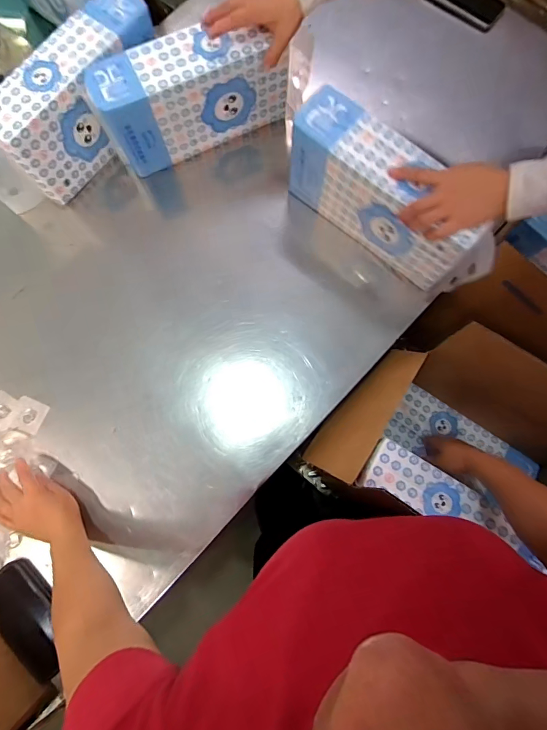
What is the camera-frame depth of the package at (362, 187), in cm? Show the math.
Edge pixels: (293, 124), (489, 270)
Actual size parallel to the image plane ≈ 40.1 cm
Size in the image = √((489 − 293)² + (270 − 124)²) = 244 px
Focal length ≈ 390 px
Depth = focal length × actual size ÷ size in the image = 390 × 40.1 ÷ 244 = 64.1 cm
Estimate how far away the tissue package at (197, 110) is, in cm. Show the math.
Edge pixels: (109, 138), (286, 63)
Actual size parallel to the image plane ≈ 33.6 cm
Size in the image = √((286 − 109)² + (138 − 63)²) = 192 px
Depth = focal length × actual size ÷ size in the image = 390 × 33.6 ÷ 192 = 68.2 cm
